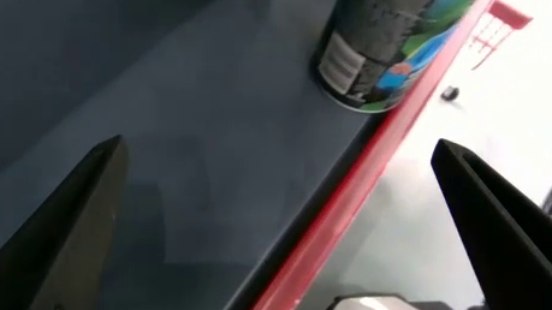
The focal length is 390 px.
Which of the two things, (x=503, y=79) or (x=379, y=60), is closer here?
(x=379, y=60)

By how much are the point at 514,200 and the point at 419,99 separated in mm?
195

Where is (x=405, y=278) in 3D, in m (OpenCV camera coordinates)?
(0.386, 0.372, 1.208)

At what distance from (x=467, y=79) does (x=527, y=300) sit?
1.717m

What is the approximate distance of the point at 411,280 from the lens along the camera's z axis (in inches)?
47.58

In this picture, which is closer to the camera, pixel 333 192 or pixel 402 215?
pixel 333 192

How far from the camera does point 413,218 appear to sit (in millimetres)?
1314

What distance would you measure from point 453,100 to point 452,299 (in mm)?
755

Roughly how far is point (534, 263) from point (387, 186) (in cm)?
130.6

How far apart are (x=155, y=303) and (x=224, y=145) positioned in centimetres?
9.1

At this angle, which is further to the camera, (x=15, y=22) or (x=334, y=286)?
(x=334, y=286)

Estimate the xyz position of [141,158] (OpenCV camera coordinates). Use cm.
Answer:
(-7.5, 0.2, 21.4)

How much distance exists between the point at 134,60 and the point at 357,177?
155 millimetres

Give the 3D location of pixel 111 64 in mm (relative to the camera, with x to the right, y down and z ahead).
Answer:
(-102, -55, 239)

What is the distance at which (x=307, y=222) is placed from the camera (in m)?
0.219

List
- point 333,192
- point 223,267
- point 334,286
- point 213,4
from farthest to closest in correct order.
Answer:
point 334,286, point 213,4, point 333,192, point 223,267

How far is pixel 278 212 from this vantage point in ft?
0.698

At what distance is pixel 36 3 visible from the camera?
252 millimetres

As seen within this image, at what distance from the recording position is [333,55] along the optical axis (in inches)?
9.20

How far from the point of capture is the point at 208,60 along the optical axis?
0.254 metres

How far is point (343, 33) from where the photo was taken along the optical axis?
0.720 ft

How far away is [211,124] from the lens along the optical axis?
232mm

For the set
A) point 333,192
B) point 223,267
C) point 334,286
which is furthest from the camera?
point 334,286
